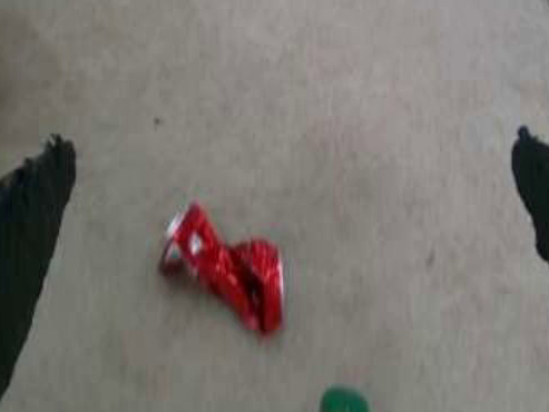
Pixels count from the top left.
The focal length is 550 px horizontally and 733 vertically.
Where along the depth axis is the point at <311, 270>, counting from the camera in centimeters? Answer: 53.6
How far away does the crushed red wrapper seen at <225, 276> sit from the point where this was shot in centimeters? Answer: 47.8
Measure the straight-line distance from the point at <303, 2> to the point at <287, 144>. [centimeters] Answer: 21.3
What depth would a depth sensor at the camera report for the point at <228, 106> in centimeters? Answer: 62.9
